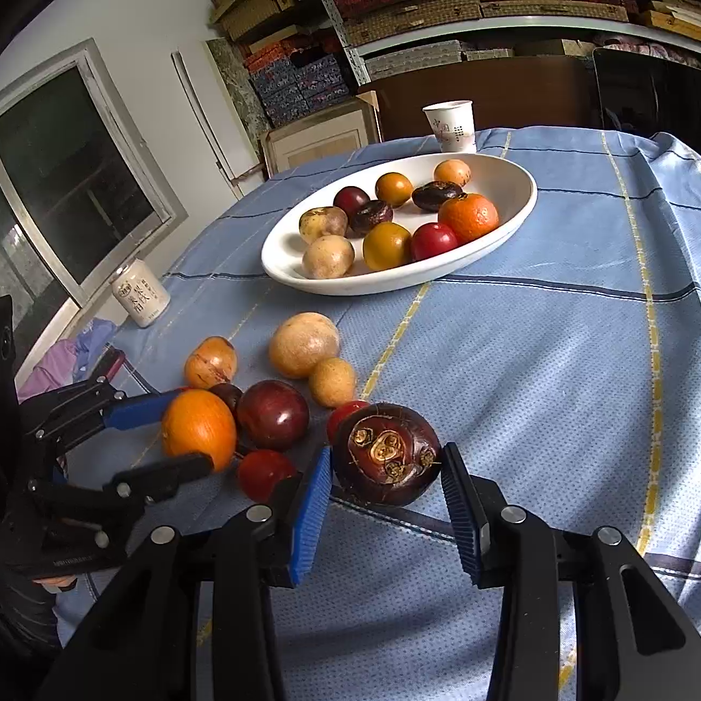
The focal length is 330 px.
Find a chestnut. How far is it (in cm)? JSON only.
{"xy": [384, 448], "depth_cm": 11.4}
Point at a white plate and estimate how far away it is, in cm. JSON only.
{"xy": [509, 186], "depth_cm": 26.2}
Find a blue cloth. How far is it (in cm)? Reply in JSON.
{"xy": [620, 366], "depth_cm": 14.7}
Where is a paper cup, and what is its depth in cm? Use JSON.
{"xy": [453, 125], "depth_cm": 36.9}
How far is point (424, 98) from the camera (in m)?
0.96
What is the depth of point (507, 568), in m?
0.07
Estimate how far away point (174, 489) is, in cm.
12.9
